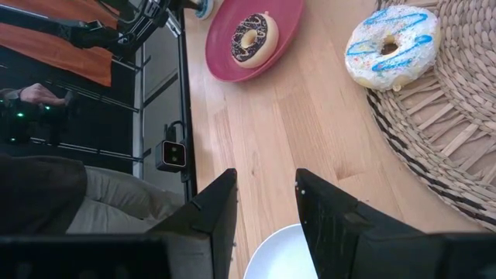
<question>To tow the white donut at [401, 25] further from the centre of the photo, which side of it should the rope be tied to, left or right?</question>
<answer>Right</answer>
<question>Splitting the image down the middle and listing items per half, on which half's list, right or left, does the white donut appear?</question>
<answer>Right</answer>
